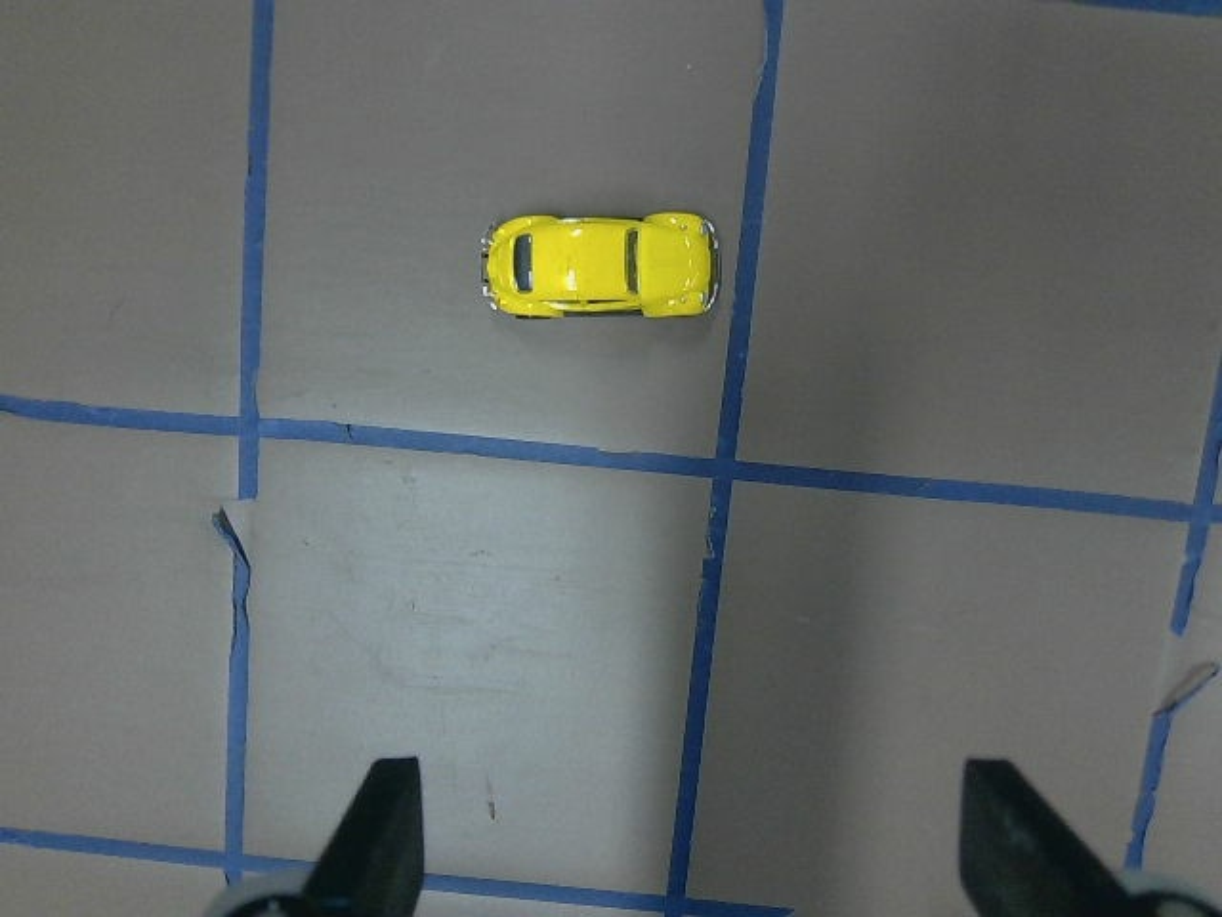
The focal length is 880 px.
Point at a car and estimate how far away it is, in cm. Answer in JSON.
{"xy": [652, 266], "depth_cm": 40.4}
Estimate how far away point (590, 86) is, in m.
0.425
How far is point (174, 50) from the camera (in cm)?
42.5
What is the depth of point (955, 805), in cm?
46.8
